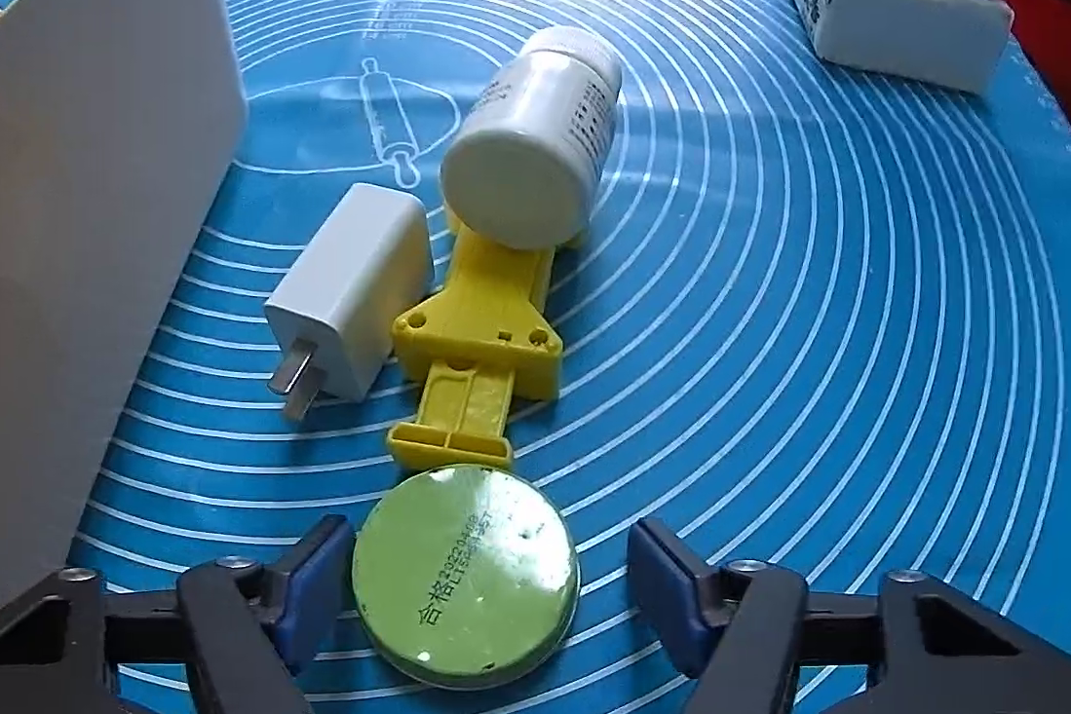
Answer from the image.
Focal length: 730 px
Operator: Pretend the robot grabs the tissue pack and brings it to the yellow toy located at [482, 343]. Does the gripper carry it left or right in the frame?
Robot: left
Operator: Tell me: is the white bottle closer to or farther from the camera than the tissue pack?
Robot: closer
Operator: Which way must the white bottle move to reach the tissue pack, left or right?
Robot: right
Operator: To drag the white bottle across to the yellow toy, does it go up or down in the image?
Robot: down
